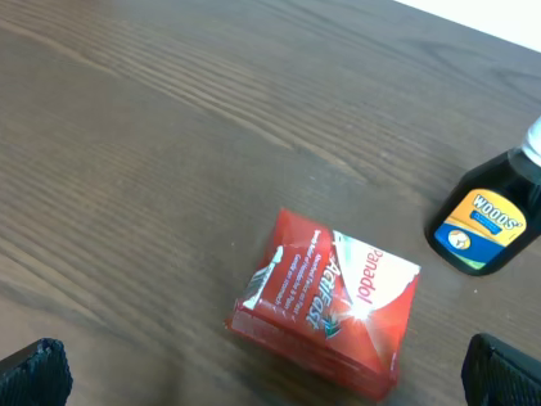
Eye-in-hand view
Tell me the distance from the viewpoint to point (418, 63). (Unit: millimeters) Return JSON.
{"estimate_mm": 447}

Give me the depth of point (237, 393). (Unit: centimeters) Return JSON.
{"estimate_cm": 20.2}

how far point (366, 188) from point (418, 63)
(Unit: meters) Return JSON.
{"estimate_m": 0.210}

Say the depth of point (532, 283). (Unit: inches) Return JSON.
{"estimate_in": 11.1}

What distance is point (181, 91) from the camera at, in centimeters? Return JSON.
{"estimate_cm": 34.5}

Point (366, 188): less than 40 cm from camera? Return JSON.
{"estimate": true}

